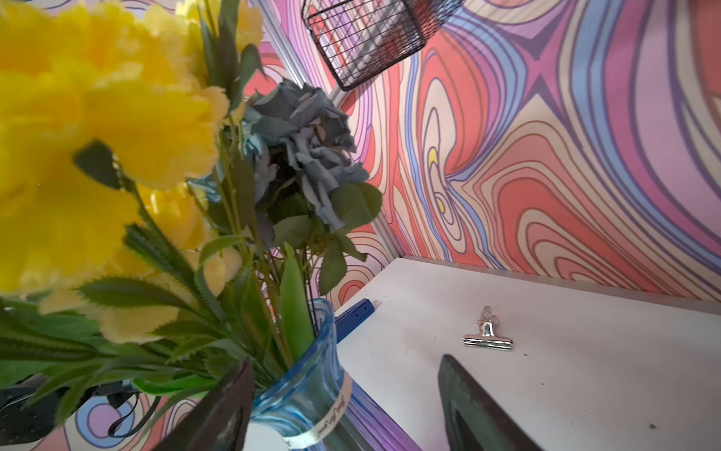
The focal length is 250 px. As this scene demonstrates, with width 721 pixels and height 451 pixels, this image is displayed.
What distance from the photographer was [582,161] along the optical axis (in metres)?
0.32

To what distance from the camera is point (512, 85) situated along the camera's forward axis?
1.111ft

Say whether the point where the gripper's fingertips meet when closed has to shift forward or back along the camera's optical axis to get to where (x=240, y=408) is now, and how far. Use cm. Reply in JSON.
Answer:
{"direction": "back", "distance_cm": 2.3}

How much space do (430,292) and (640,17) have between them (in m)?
0.44

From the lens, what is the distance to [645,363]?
24.4 cm

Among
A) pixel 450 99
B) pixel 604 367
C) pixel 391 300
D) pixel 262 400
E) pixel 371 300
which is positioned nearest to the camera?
pixel 262 400

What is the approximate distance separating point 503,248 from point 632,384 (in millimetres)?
262

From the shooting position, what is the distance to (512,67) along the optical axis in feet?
1.08

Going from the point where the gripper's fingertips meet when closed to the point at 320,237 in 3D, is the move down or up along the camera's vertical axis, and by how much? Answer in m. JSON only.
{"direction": "up", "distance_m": 0.043}

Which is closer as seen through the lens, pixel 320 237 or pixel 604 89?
pixel 320 237

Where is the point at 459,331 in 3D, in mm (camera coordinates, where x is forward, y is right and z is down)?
(398, 172, 156)

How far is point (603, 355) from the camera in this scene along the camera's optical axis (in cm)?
26.7

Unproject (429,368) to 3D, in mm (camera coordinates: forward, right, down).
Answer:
(369, 117, 196)

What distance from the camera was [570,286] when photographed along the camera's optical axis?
36.0 centimetres

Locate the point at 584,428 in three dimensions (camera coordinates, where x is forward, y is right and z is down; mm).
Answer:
(229, 213, 172)

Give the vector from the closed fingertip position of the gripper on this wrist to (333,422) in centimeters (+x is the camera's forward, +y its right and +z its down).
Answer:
(9.0, -1.3, 8.5)

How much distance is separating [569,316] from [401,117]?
0.42 metres

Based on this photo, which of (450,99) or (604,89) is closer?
(604,89)

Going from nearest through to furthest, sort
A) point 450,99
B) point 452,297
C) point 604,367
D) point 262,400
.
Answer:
point 262,400
point 604,367
point 450,99
point 452,297

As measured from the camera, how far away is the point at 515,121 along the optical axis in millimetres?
357

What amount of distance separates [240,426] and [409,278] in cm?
58.1

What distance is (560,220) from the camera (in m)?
0.37

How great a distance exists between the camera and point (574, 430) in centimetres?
23.1

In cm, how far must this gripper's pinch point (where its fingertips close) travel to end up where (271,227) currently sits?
10.0

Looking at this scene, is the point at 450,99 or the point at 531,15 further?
the point at 450,99

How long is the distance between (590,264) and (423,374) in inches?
11.22

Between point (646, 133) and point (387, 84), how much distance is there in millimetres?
388
